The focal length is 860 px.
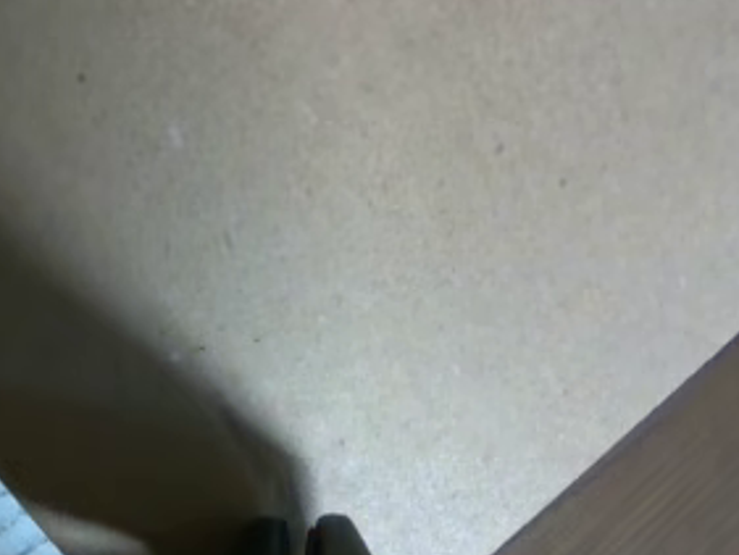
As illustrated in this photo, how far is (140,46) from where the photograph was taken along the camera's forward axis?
0.077 m

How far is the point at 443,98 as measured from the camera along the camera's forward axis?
0.093 meters

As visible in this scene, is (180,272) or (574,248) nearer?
(180,272)

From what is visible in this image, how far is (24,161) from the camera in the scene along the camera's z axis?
0.243ft

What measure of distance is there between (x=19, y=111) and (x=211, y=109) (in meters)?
0.018

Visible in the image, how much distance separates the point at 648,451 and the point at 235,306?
24.9 centimetres

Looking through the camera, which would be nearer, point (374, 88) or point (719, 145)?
point (374, 88)

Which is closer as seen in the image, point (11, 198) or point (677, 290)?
point (11, 198)

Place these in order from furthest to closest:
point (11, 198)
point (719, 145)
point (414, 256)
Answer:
point (719, 145) > point (414, 256) > point (11, 198)

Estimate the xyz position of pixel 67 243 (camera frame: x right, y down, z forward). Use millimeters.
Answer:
(-28, -3, 78)

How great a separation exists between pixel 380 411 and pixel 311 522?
15mm

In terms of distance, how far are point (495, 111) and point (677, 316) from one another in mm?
42

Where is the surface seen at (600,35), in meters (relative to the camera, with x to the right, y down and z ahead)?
(0.027, -0.028, 0.102)

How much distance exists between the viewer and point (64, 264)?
7.8 cm

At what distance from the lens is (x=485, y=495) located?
0.109 meters

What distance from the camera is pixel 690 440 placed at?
0.317m

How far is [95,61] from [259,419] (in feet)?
0.132

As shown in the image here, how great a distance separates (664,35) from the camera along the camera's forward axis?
0.108 meters

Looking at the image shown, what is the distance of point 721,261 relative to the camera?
0.402 ft

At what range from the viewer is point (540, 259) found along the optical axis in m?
0.104

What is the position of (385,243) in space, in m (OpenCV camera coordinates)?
(0.001, -0.004, 0.094)

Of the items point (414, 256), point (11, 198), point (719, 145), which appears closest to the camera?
point (11, 198)
